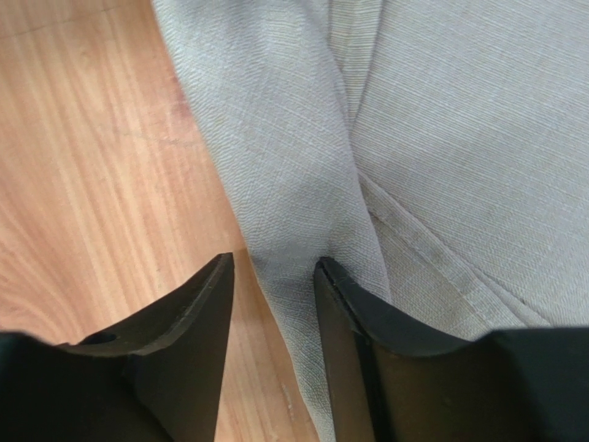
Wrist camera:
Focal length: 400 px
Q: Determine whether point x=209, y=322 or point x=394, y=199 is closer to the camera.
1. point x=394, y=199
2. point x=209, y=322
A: 2
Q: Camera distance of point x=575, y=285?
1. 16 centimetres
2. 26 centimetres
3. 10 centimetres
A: 1
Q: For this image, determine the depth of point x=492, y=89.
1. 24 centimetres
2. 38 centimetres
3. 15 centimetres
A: 3
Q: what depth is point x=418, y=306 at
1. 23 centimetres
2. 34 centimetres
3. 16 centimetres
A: 3
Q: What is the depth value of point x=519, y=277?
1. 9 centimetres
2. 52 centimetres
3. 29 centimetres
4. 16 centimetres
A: 4
